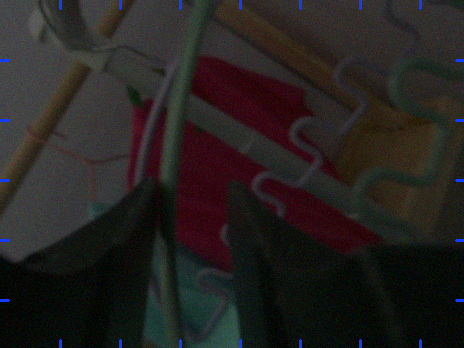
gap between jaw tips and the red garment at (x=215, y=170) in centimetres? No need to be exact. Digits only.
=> 36
